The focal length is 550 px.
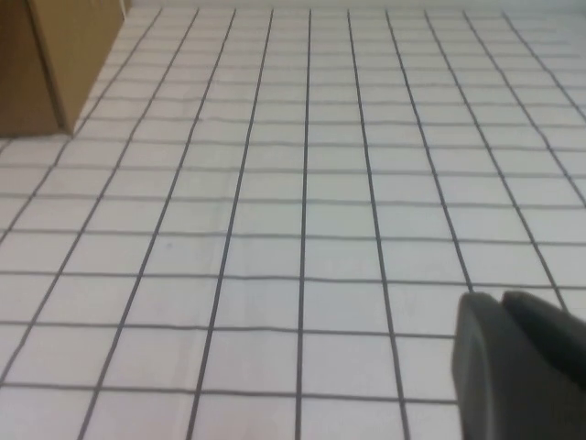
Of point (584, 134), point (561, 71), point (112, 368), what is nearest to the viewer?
point (112, 368)

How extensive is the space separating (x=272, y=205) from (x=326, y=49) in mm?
284

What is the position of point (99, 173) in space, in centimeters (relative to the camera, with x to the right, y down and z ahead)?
(-13.6, -3.8, 40.6)

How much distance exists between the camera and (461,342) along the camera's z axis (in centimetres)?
11.6

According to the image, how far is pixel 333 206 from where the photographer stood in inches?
14.68

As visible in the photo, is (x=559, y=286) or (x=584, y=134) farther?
(x=584, y=134)

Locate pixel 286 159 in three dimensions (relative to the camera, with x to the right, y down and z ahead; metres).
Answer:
(0.000, -0.050, 0.419)

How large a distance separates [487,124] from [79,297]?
343 mm

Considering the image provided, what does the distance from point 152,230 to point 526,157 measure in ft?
0.919

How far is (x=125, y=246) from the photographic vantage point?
1.125 ft

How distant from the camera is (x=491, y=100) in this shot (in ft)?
1.623

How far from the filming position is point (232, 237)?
1.140 ft

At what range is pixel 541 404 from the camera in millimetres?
71

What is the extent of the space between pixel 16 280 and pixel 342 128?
267mm

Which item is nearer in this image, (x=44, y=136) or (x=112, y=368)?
(x=112, y=368)

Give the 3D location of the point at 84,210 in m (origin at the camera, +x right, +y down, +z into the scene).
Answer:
(-0.134, -0.010, 0.372)

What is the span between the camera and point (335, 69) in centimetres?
55.0

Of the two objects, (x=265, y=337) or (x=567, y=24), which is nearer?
(x=265, y=337)

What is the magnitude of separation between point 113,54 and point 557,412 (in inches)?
23.27

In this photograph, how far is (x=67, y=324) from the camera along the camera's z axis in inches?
11.56

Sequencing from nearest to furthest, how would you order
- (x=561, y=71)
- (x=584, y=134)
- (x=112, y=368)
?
(x=112, y=368) < (x=584, y=134) < (x=561, y=71)

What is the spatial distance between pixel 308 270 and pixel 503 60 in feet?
1.214

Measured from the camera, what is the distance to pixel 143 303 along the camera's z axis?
11.98 inches
